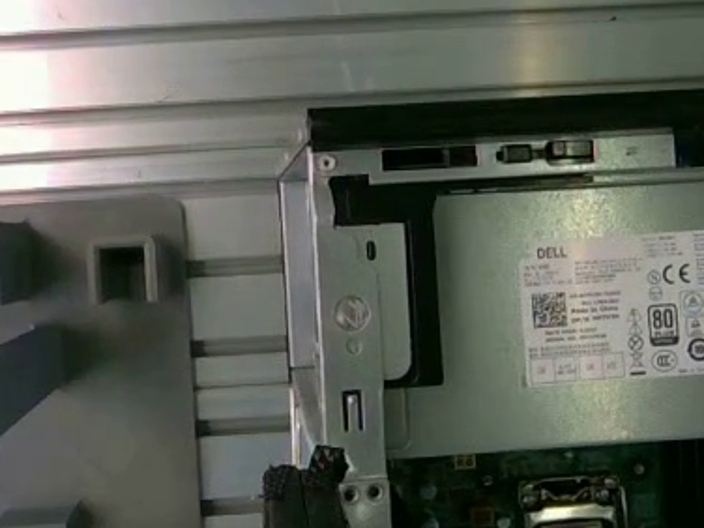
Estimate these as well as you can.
Input: Is distance camera to the surface at (64, 77) smaller than 580 millimeters? Write 1 for yes and 0 for no.
Output: 1
Input: How far into the scene is the surface at (635, 225), counting from the camera? (Unit: millimetres) Reply in plain English.
Output: Around 229 millimeters.
Input: Which is closer to where the photo was taken from, the surface at (205, 253) or the surface at (397, 356)? Reply in plain English.
Output: Should be the surface at (397, 356).
Input: Give the depth of the surface at (294, 373) relative to the camera. (Unit: millimetres) Reply in plain English.
Output: It's roughly 356 millimeters from the lens.
Input: How far away from the viewer does the surface at (17, 195) sit? (Unit: millimetres) Reply in plain English.
Output: It's about 351 millimeters away.
Input: How far is the surface at (40, 268) from me, looking through this camera? (Unit: millimetres) Reply in plain English.
Output: The camera is 349 millimeters from the surface at (40, 268).
